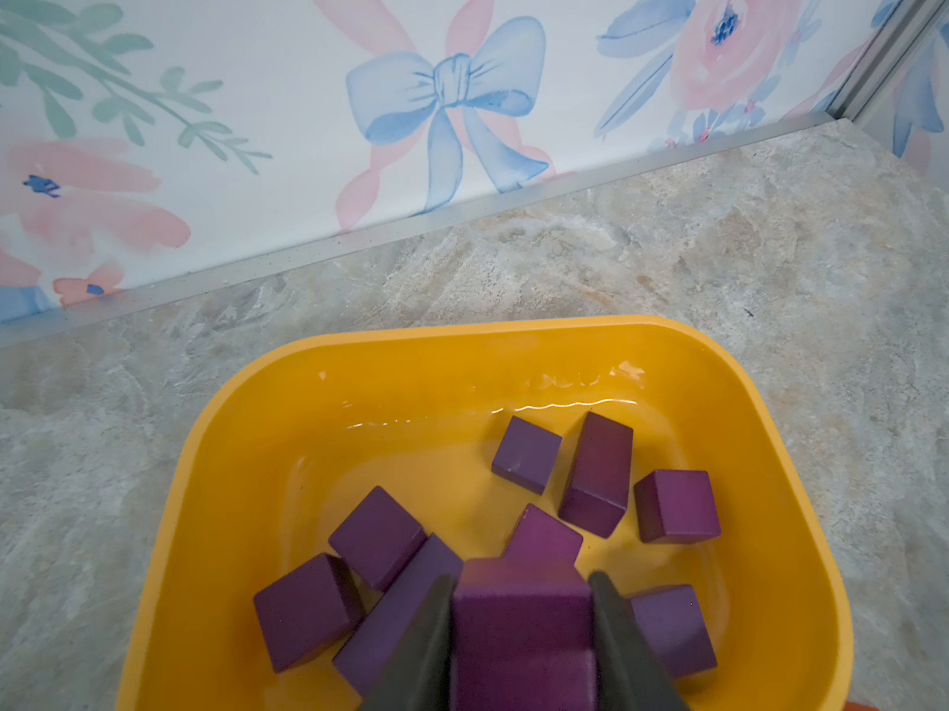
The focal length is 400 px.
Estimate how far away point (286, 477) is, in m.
0.199
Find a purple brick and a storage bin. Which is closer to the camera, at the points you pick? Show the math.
Purple brick: pixel (522, 610), depth ~ 7.5 cm
Storage bin: pixel (220, 467), depth ~ 16.0 cm
Comparison: 7.5 < 16.0
Closer: purple brick
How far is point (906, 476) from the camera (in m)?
0.250
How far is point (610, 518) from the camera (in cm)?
19.8
